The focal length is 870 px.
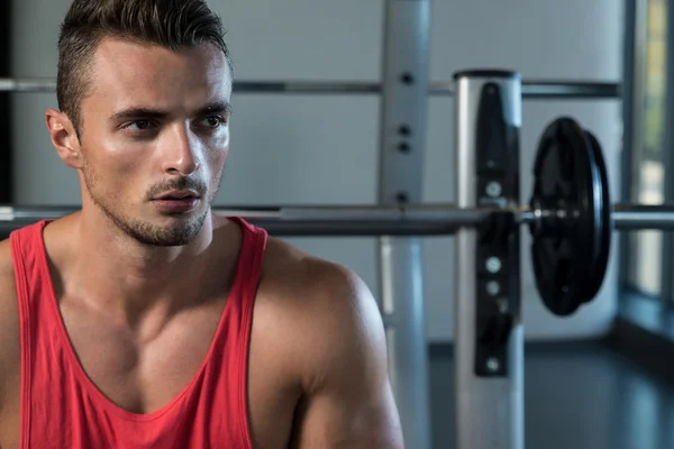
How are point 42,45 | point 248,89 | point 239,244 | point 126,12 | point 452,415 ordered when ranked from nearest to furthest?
1. point 126,12
2. point 239,244
3. point 248,89
4. point 452,415
5. point 42,45

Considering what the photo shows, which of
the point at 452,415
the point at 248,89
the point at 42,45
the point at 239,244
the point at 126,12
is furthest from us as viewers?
the point at 42,45

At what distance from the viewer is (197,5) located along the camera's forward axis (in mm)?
1126

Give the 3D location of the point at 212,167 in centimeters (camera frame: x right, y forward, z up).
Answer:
(-15, 108, 7)

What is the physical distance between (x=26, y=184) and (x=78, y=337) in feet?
8.92

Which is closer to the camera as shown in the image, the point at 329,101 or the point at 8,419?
the point at 8,419

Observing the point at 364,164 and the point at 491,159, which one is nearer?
the point at 491,159

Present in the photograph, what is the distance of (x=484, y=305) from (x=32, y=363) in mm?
716

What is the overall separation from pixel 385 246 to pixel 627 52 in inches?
97.7

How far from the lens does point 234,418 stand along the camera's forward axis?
115cm

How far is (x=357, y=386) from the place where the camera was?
1.17m

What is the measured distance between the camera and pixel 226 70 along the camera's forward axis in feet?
3.66

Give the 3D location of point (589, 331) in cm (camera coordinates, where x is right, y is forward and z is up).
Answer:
(118, 407, -50)

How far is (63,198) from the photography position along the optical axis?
12.2ft

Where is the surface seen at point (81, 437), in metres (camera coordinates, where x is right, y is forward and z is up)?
(-0.33, 1.13, -0.28)

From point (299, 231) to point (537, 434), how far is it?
177cm

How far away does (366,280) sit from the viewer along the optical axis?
12.7ft

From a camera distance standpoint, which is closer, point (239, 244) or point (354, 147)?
point (239, 244)

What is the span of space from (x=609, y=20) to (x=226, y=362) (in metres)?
3.28

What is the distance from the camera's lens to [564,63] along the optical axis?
12.9ft

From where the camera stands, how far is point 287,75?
3.78 metres

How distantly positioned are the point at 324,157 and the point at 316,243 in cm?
39

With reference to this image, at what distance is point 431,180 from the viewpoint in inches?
153
